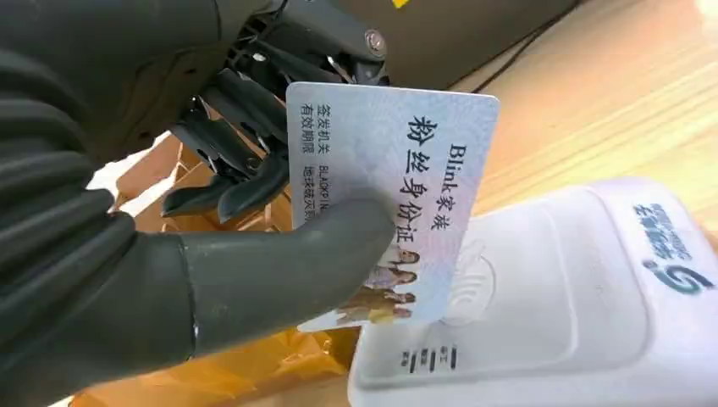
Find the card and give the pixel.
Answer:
(399,195)

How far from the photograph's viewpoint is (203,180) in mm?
245

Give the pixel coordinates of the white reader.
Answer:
[551, 296]
